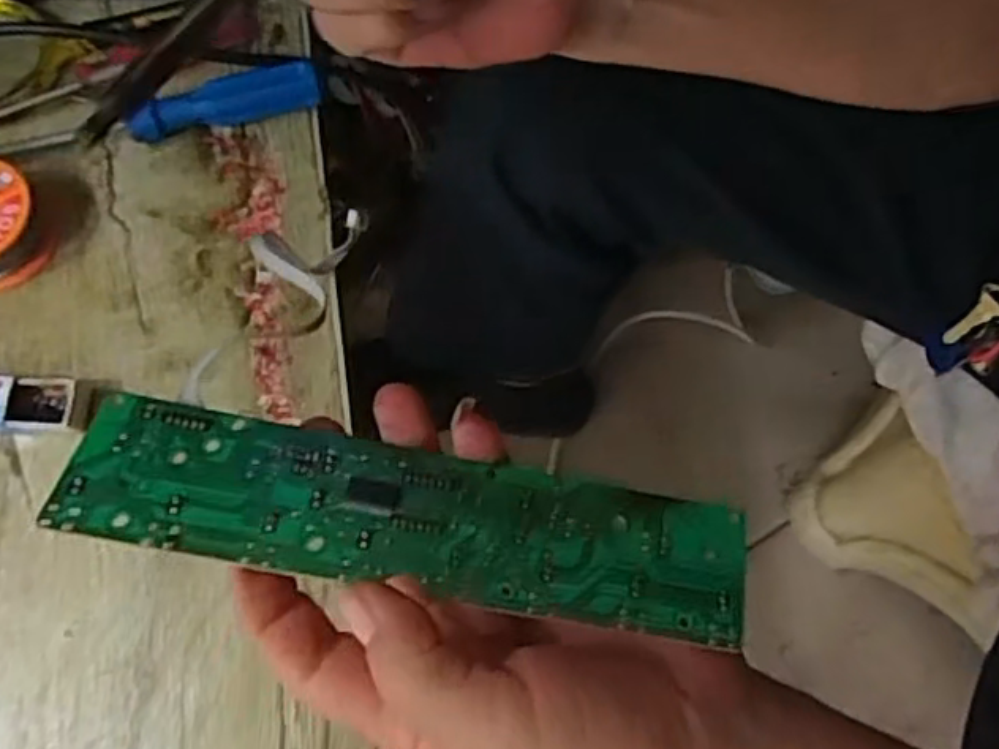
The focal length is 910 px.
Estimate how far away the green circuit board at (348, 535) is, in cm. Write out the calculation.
Edges: (71, 459), (744, 584)
Real size ≈ 21.3 cm
Apparent size = √((744 - 71)² + (584 - 459)²) = 685 px
Depth = focal length · real size / apparent size = 910 · 21.3 / 685 = 28.3 cm
